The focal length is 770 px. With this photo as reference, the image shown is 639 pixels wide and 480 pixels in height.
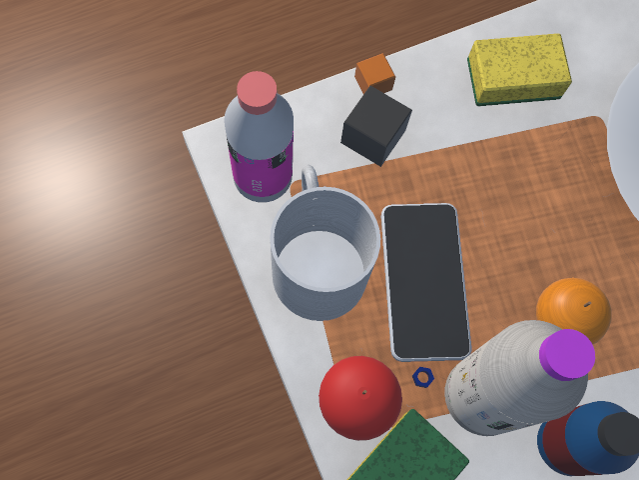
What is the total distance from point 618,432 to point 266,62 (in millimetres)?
1095

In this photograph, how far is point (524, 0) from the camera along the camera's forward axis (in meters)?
1.561

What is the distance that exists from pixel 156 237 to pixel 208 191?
2.208 feet

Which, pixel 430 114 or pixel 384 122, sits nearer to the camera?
pixel 384 122

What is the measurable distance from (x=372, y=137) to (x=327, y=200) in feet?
0.311

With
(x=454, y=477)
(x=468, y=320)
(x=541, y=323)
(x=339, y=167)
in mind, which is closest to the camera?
(x=541, y=323)

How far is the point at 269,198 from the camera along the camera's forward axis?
721 mm

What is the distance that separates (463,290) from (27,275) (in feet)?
2.988

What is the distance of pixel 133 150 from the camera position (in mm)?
1426

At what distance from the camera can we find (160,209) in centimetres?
139.3

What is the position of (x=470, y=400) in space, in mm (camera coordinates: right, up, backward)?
(115, -122, -597)

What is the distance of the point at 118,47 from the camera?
149.2 centimetres

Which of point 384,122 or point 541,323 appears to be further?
point 384,122

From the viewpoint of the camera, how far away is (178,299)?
52.86 inches

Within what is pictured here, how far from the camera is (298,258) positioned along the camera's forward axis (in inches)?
27.86

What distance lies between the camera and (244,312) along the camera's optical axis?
1341mm

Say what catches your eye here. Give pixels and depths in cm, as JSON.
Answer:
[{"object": "sponge", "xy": [518, 69], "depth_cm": 74.6}, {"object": "cube", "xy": [375, 125], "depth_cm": 70.6}, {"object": "bottle", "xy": [260, 138], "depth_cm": 61.0}, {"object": "phone", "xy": [425, 283], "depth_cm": 70.1}]

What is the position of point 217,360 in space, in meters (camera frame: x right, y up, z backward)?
(-0.174, -0.205, -1.313)
